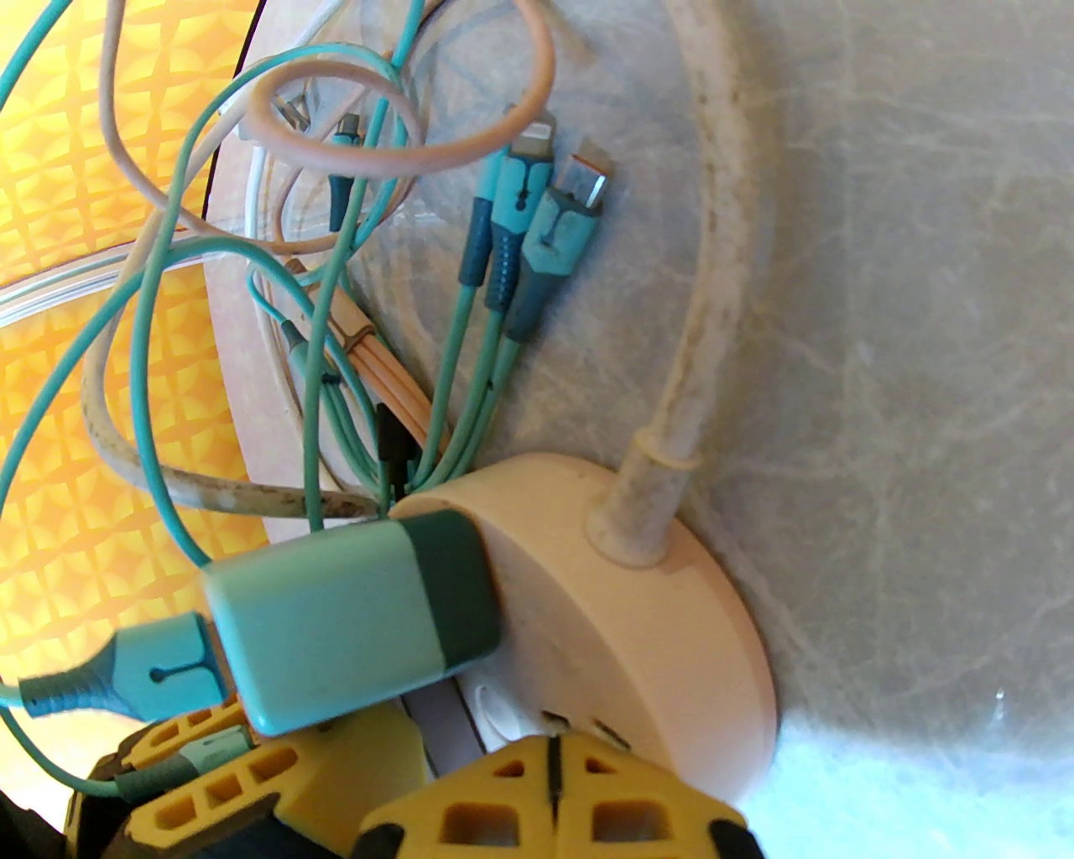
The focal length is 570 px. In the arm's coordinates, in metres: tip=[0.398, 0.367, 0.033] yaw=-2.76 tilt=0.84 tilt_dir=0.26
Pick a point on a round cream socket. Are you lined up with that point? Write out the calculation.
Round cream socket: at (664, 605)
Where the gripper would land if lowered straight down: (565, 732)
Error right in the image ≈ 0.008 m
Error up in the image ≈ 0.027 m
Image right, in the arm's axes = (cos(yaw), sin(yaw)) = (cos(-2.76), sin(-2.76)) = (-0.928, -0.372)
Image up, in the arm's axes = (-sin(yaw), cos(yaw)) = (0.372, -0.928)
Move = error right × image right + error up × image up = 0.008 × (-0.928, -0.372) + 0.027 × (0.372, -0.928) = (0.003, -0.028) m
Goal = tip + move = (0.398, 0.367) + (0.003, -0.028) = (0.401, 0.339) m
Distance to move = √(0.003² + (-0.028)²) = 0.028 m
Lined up (within 0.02 m)? 0.028 ≥ 0.02, so no
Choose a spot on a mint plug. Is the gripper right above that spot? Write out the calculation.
Mint plug: at (335, 622)
Where the gripper would land if lowered straight down: (565, 732)
Error right in the image ≈ -0.018 m
Error up in the image ≈ 0.030 m
Image right, in the arm's axes = (cos(yaw), sin(yaw)) = (cos(-2.76), sin(-2.76)) = (-0.928, -0.372)
Image up, in the arm's axes = (-sin(yaw), cos(yaw)) = (0.372, -0.928)
Move = error right × image right + error up × image up = -0.018 × (-0.928, -0.372) + 0.030 × (0.372, -0.928) = (0.028, -0.021) m
Goal = tip + move = (0.398, 0.367) + (0.028, -0.021) = (0.426, 0.346) m
Distance to move = √(0.028² + (-0.021)²) = 0.035 m
Lined up (within 0.02 m)? 0.035 ≥ 0.02, so no
